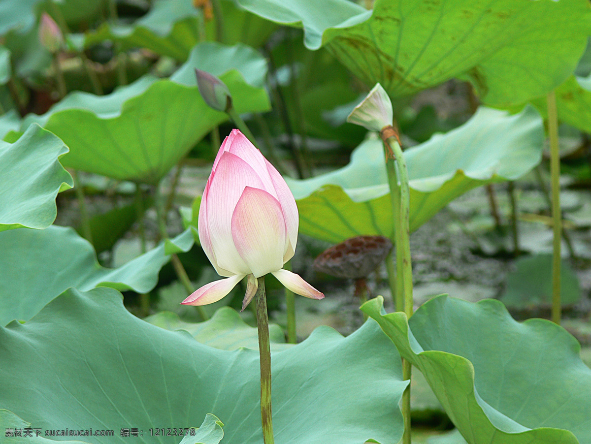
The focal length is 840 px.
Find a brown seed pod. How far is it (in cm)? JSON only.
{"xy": [354, 257], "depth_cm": 95.4}
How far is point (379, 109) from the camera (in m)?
0.76
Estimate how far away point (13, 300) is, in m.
0.95
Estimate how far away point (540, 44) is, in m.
0.99
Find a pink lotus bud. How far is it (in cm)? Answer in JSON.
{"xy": [246, 222], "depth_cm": 59.8}
